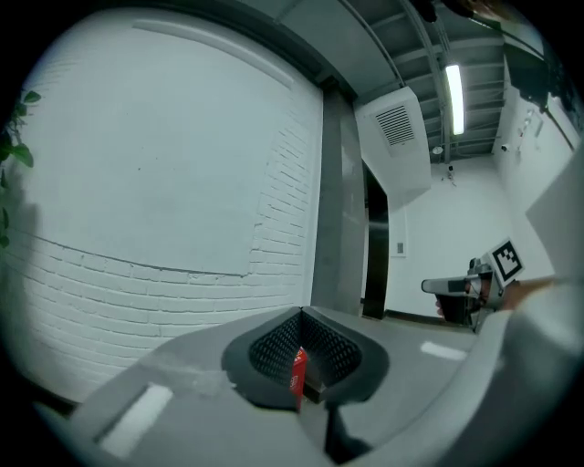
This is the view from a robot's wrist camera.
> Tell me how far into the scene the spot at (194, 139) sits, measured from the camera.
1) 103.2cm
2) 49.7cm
2)
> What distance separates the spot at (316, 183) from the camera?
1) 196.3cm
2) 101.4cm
2)
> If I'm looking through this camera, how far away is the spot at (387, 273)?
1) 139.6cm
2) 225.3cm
2)
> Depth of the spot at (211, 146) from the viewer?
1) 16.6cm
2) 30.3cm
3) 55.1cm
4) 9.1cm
3)
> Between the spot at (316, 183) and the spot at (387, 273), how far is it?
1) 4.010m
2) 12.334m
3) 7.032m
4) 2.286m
4)
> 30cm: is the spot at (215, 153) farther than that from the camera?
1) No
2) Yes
2)
